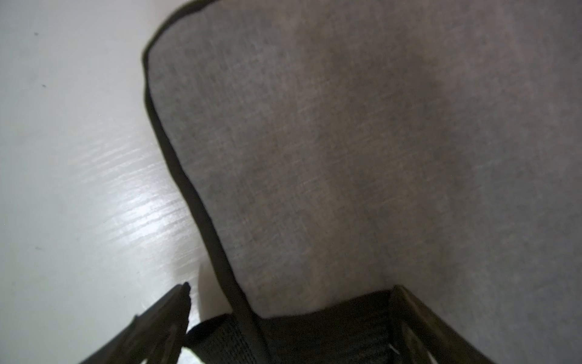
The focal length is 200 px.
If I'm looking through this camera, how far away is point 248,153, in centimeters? Roughly 9.1cm
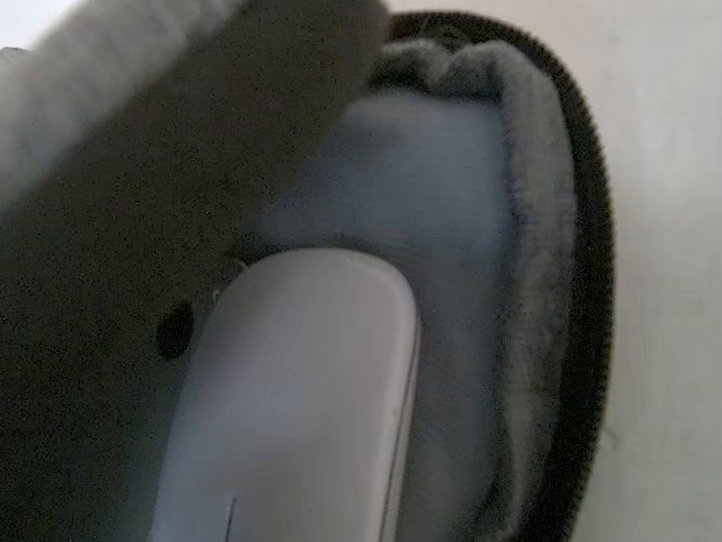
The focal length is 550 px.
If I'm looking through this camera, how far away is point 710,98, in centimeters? Roughly 12.4cm
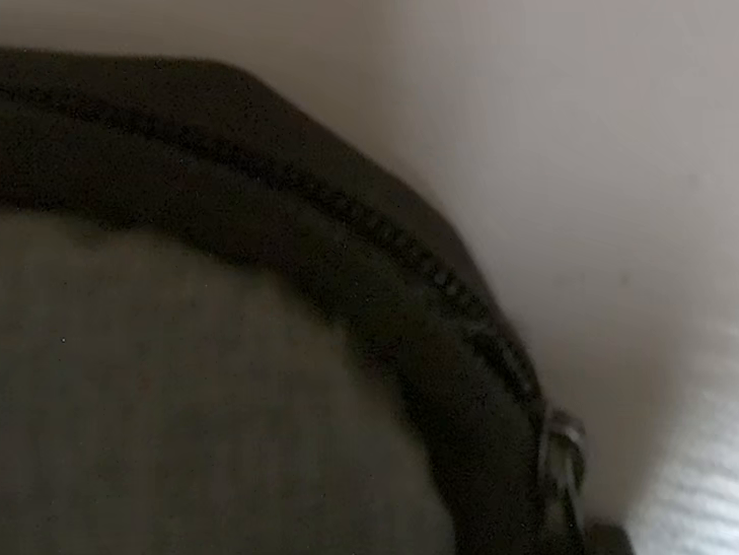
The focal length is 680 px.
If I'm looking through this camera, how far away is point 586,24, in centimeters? Roughly 8.5cm
